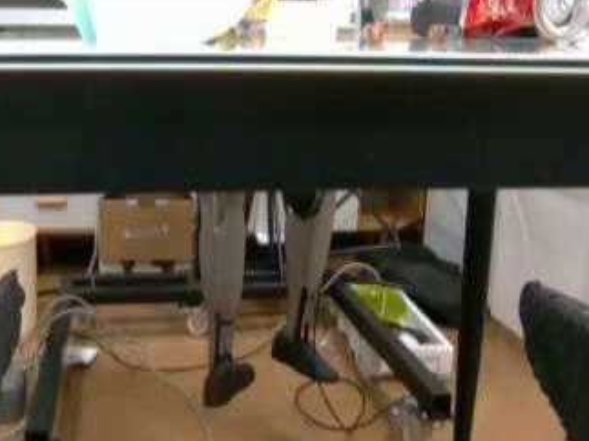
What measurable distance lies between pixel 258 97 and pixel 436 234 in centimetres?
242.6

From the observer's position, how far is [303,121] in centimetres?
27.0

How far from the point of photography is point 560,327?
119 mm

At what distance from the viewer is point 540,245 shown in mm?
1953

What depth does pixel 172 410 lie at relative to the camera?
1.62m

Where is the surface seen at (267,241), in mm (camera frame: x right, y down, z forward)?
(-116, 69, 2451)

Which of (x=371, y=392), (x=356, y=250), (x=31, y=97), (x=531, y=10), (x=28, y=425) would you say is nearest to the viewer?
(x=31, y=97)

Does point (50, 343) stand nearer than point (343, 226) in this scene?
Yes

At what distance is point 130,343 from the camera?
6.320 ft

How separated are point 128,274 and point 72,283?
0.847ft

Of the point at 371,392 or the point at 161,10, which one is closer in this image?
the point at 161,10

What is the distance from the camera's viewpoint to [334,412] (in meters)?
1.70

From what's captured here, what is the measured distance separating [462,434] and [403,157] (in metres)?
1.05

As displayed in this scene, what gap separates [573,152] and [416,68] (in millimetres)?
93

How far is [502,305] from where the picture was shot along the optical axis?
6.933ft

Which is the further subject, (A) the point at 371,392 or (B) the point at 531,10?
(A) the point at 371,392

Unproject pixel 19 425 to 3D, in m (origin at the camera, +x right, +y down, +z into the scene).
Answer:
(-0.738, 0.412, 1.473)

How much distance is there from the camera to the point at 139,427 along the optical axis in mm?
1541

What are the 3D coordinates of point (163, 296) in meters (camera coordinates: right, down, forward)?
(-0.450, 0.196, 1.983)

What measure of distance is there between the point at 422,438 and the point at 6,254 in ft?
4.31

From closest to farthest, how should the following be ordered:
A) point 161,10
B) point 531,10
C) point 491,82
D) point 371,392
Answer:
1. point 491,82
2. point 161,10
3. point 531,10
4. point 371,392

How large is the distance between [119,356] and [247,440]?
1.811 ft

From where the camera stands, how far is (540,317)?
0.13m
